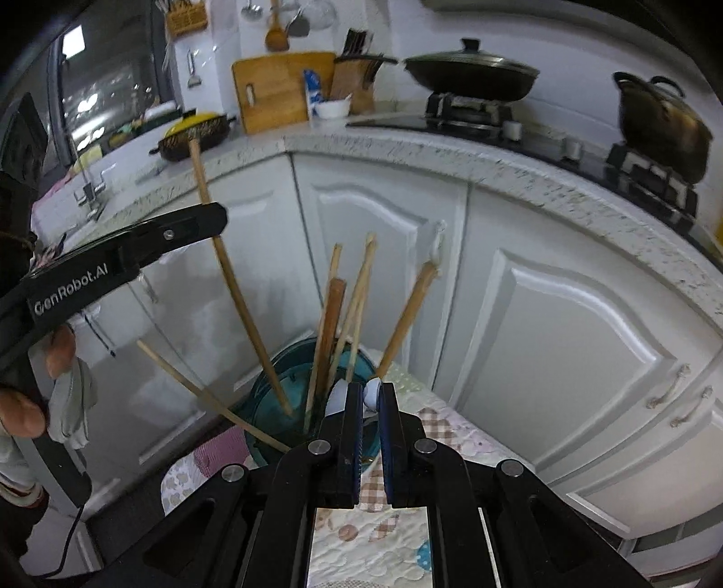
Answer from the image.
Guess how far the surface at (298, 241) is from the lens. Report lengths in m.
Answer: Roughly 0.726m.
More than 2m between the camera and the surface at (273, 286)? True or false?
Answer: False.
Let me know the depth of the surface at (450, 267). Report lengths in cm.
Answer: Roughly 43.9cm.
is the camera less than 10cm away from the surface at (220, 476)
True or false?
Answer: True.
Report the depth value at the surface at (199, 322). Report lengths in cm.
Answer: Roughly 61.3cm.
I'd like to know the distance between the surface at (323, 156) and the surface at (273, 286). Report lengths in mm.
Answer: Roughly 385mm.
